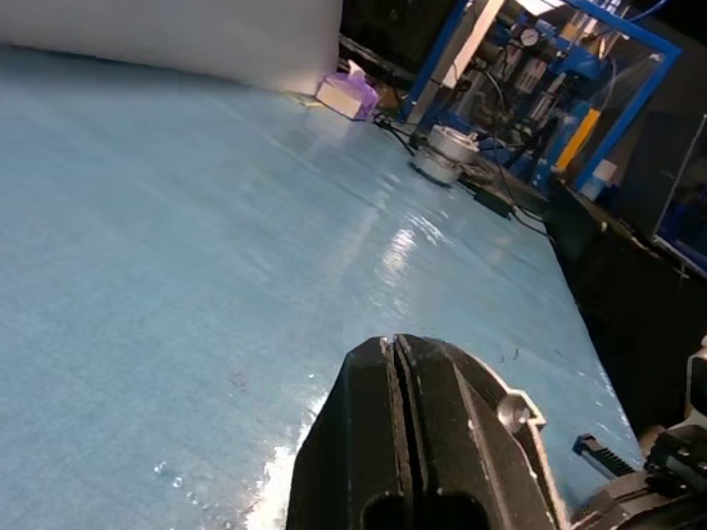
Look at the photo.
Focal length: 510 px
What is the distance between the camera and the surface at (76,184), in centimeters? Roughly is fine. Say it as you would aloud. Thirty-two centimetres
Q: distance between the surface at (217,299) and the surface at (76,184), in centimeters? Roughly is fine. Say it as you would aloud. Twelve centimetres
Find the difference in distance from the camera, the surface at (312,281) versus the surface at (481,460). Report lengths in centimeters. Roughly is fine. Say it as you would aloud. Thirty centimetres
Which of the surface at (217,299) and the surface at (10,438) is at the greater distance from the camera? The surface at (217,299)
